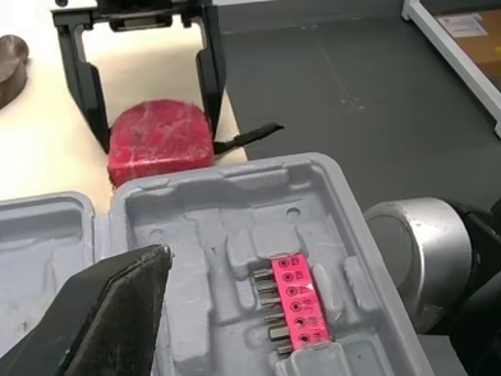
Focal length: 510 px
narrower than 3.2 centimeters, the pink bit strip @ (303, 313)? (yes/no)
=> Yes
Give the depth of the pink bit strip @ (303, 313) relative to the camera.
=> Approx. 218 millimeters
